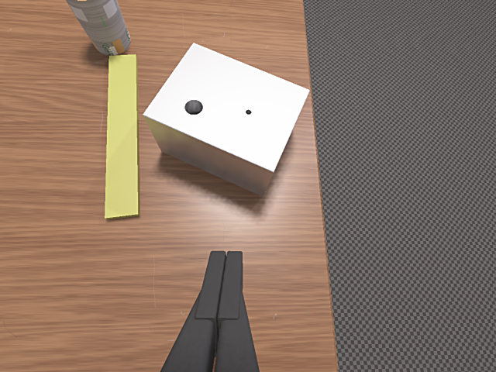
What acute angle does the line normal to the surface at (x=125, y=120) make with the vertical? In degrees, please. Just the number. 0
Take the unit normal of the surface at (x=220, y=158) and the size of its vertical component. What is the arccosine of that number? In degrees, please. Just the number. 90
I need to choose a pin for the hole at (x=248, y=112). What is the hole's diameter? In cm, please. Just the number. 0.4
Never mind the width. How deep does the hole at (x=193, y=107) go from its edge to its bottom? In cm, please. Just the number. 1.3
